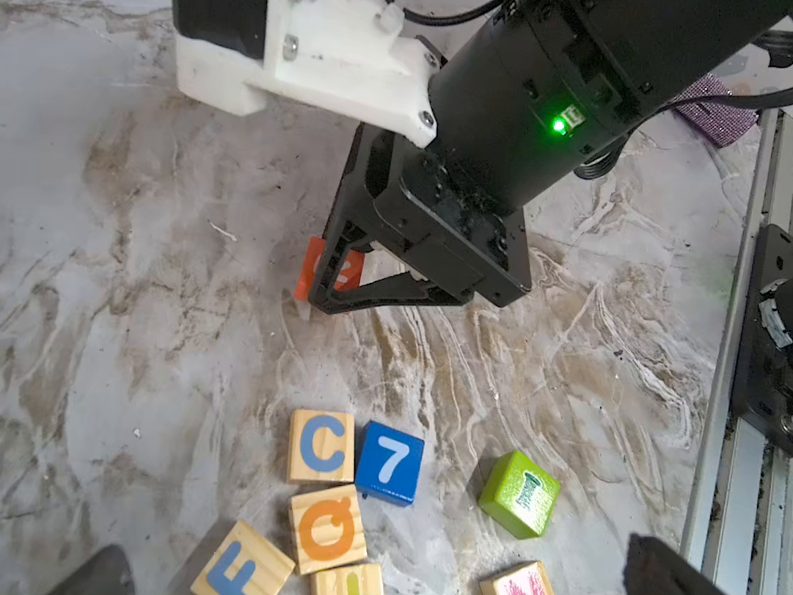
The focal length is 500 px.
**Question:** Are the gripper and the blue block at [389, 458] aligned to within 40 mm? Yes or no?
**Answer:** No.

**Question:** Is the gripper going to be short of the blue block at [389, 458] even after moving 300 mm in the direction it points? Yes or no?
**Answer:** No.

